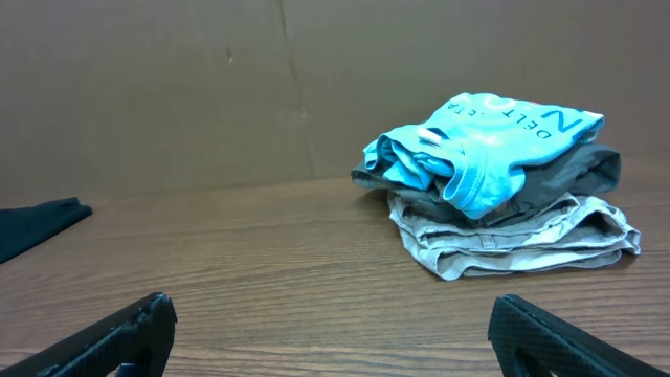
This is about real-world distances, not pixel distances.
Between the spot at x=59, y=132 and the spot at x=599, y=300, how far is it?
That's roughly 86.3 cm.
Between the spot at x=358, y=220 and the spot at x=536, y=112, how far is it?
That's roughly 26.1 cm.
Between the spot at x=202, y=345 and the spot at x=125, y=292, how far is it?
That's roughly 15.9 cm.
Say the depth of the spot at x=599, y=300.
About 30.8 cm from the camera.
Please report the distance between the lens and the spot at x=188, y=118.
I'd say 61.0 cm.
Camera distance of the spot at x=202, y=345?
32.5 cm, roughly.
